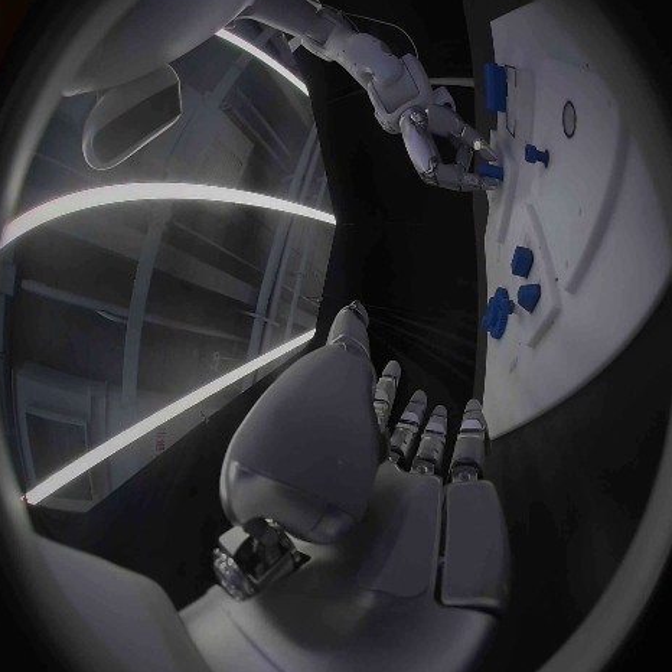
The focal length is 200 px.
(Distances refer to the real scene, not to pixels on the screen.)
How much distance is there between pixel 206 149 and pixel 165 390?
2332mm

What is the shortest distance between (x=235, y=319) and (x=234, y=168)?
1.632 m

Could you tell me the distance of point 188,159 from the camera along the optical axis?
1517 millimetres

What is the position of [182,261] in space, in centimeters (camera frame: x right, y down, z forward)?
(-154.8, -60.3, 156.9)

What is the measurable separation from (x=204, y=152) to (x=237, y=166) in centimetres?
49.4

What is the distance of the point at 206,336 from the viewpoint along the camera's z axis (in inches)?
78.68

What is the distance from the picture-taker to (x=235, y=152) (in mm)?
1972

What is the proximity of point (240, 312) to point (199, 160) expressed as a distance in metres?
1.614

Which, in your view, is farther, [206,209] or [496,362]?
[206,209]

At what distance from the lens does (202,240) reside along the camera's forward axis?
179.4 cm

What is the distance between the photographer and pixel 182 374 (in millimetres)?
1847

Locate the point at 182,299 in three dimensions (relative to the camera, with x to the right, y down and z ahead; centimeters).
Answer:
(-161.7, -31.4, 168.2)

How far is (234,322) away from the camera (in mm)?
2219

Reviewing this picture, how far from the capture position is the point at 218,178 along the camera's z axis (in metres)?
1.908

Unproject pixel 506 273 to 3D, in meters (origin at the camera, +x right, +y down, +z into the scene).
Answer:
(0.212, -0.064, 0.183)

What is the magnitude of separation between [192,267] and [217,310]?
498 millimetres

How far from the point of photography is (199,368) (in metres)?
2.000

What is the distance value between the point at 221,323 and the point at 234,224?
3.196 ft

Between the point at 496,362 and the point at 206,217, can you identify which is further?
the point at 206,217

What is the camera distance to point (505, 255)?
0.190 meters

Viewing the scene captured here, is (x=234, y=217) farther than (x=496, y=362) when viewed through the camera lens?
Yes
